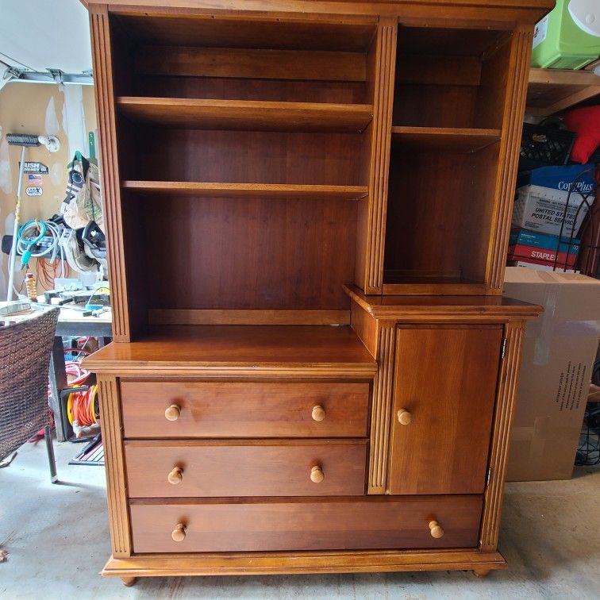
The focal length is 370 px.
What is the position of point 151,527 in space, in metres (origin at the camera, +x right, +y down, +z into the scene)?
(-0.50, 0.77, 1.26)

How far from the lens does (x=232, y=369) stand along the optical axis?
1.14 meters

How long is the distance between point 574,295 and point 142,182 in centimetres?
190

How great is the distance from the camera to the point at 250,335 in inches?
55.8

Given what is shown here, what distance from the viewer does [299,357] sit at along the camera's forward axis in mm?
1192

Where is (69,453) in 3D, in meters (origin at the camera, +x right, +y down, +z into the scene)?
(-1.26, 0.84, 2.03)

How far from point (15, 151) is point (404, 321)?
3.66 metres

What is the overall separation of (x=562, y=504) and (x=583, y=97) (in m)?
1.92

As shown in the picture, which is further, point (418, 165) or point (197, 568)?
point (418, 165)

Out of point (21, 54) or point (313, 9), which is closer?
point (313, 9)

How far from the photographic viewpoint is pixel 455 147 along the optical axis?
4.66 feet

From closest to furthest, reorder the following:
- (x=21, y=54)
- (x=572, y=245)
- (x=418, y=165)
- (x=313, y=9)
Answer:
(x=313, y=9)
(x=418, y=165)
(x=572, y=245)
(x=21, y=54)

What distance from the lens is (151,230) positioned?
4.93ft

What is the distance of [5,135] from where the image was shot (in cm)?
314

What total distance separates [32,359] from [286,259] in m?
1.13

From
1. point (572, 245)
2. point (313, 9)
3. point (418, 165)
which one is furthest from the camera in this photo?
point (572, 245)

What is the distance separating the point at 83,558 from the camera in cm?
140

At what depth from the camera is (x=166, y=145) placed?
1.46 m

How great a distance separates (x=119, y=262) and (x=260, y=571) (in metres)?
1.14

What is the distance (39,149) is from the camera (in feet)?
10.5

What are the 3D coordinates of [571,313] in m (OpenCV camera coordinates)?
(1.28, 0.07, 1.75)

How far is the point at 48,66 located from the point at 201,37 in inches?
93.8

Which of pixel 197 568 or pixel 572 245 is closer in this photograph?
pixel 197 568
